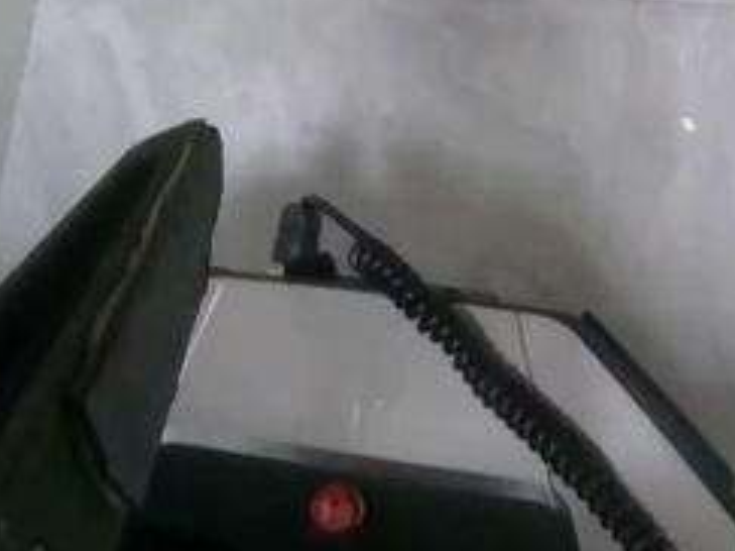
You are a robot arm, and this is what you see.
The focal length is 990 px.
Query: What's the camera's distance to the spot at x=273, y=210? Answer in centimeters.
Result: 85.7 cm
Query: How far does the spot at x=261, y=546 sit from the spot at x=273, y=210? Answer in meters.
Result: 0.354 m
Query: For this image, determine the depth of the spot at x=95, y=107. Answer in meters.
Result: 0.942 m
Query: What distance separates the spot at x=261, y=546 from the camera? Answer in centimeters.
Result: 56.7 cm
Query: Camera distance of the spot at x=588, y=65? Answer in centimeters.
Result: 76.2 cm
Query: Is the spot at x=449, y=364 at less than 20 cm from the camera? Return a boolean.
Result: false
